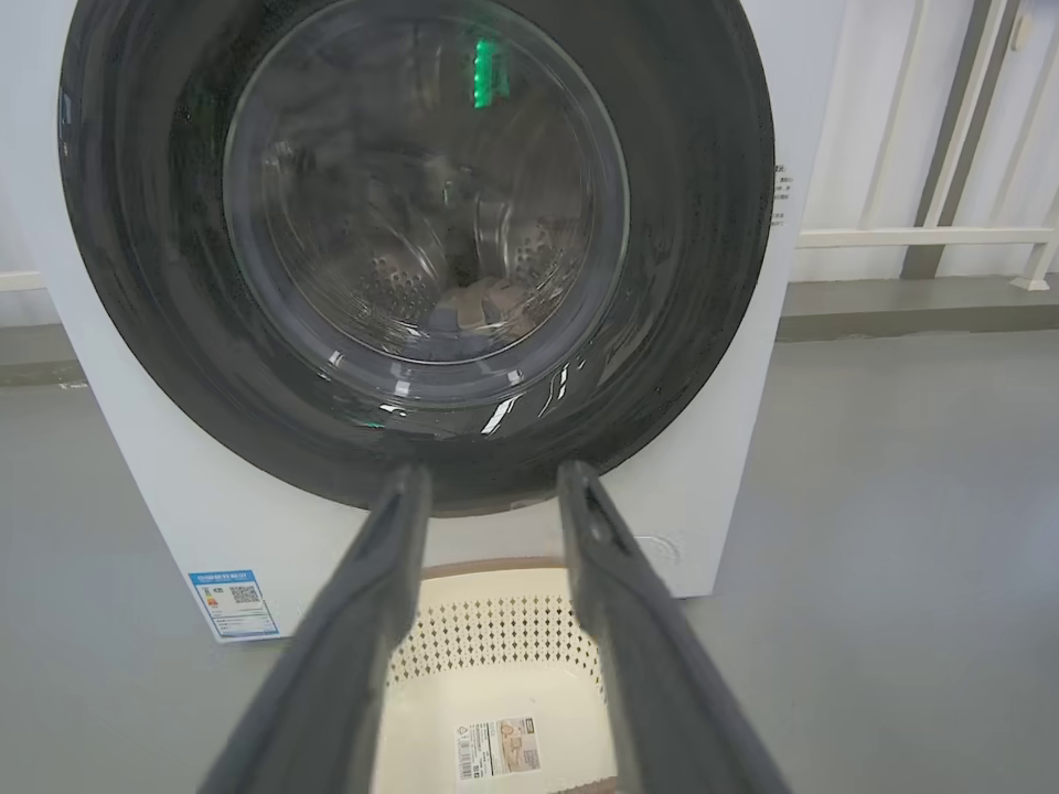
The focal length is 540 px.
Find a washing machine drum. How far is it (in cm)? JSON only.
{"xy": [418, 196], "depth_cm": 40.0}
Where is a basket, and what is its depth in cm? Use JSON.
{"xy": [496, 729], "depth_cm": 50.1}
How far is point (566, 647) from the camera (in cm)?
54.9
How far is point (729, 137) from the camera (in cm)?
33.1
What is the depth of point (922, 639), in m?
0.562
